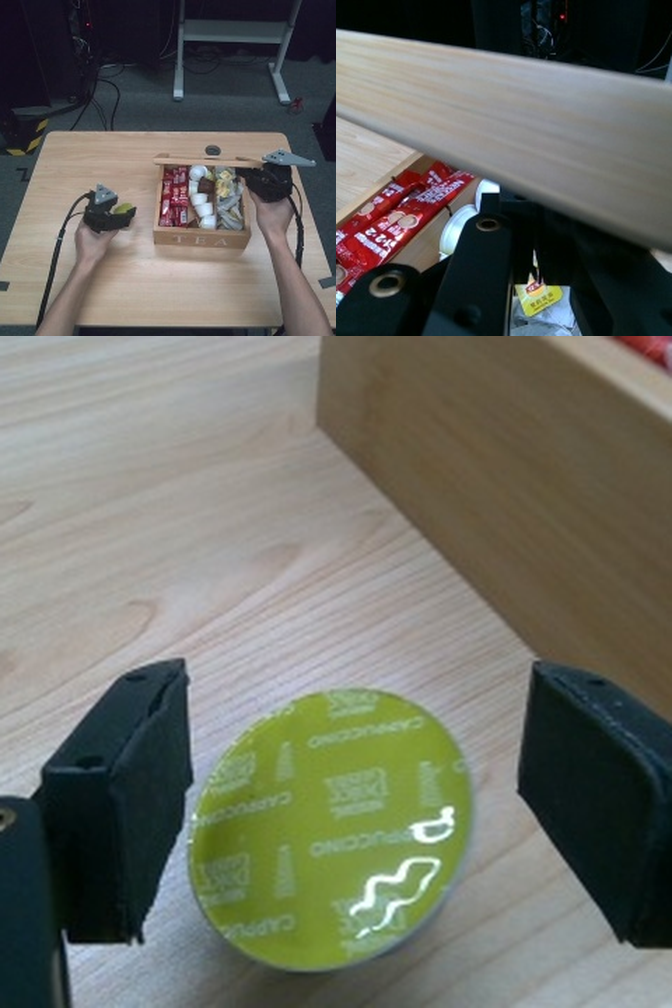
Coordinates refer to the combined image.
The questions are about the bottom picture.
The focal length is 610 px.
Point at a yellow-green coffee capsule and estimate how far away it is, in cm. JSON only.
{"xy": [334, 827], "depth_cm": 10.3}
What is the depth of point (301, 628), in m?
0.178
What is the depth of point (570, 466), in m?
0.140
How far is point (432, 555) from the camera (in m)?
0.198
